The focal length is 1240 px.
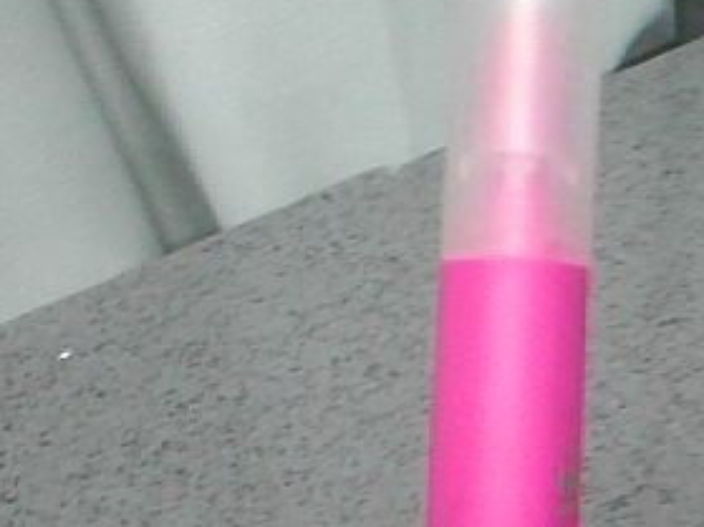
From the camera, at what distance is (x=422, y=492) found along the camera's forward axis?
33.9 centimetres

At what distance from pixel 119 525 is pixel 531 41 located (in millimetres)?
270

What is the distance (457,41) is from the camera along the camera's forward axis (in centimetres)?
10.8

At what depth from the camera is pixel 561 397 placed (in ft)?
0.33

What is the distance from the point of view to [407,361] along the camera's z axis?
0.38m

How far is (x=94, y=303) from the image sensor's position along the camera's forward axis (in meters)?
0.42

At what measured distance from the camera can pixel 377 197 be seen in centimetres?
44.8

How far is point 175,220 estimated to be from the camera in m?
0.45

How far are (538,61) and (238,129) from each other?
0.34 metres

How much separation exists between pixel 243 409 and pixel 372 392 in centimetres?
3.8

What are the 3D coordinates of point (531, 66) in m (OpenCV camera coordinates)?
(0.015, -0.016, 0.103)

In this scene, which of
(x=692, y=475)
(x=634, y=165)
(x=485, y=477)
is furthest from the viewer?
(x=634, y=165)

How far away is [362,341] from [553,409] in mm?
290

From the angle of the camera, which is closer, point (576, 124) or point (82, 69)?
point (576, 124)

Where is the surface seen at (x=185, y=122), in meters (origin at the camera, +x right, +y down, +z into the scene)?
(-0.055, -0.047, 0.429)

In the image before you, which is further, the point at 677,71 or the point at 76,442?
the point at 677,71

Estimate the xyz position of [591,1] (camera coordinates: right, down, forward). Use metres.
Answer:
(0.021, -0.023, 0.107)

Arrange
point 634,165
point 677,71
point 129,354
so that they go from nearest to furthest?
point 129,354 → point 634,165 → point 677,71

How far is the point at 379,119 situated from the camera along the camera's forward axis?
0.45 m

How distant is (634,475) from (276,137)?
0.587 feet

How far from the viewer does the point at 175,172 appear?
450 mm

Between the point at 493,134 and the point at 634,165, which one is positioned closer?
the point at 493,134

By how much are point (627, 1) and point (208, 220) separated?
0.677ft
